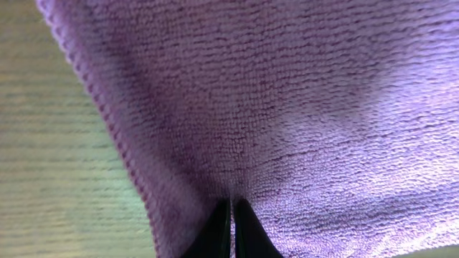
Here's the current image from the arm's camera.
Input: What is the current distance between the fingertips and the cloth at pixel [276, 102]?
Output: approx. 4.8 cm
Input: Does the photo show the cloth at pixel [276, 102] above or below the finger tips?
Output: above
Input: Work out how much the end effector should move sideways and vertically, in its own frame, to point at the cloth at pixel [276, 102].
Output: right: 1.6 cm and up: 4.5 cm
